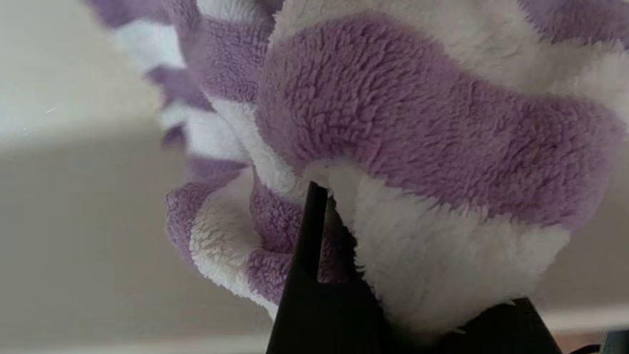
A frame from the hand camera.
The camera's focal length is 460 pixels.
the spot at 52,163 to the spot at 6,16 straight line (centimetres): 8.8
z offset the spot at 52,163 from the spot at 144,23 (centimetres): 6.3
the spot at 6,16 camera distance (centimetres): 23.5
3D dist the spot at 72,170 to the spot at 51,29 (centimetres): 8.4
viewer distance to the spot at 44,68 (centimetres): 25.2
